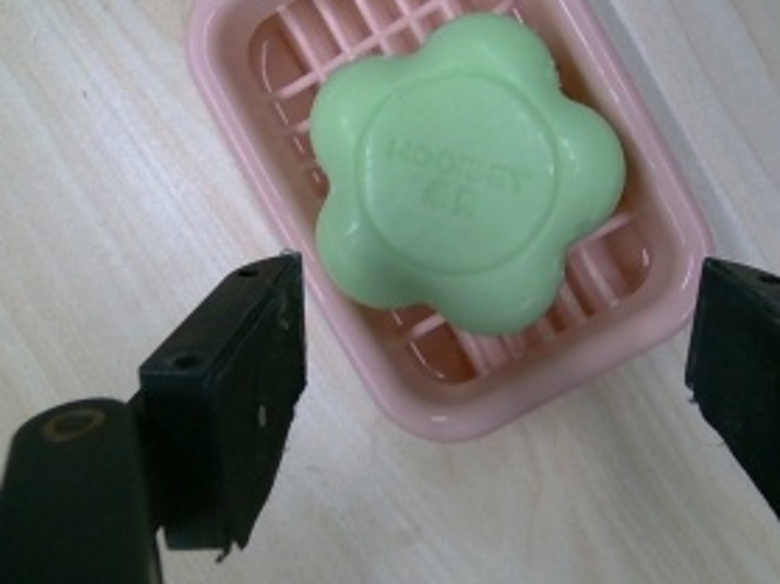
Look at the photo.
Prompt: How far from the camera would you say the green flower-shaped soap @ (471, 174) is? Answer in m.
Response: 0.116 m

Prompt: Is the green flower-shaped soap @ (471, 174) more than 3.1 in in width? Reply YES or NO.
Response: NO

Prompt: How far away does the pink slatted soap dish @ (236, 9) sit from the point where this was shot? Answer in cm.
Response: 13.9 cm

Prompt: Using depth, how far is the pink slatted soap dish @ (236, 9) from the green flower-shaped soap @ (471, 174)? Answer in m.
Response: 0.071 m

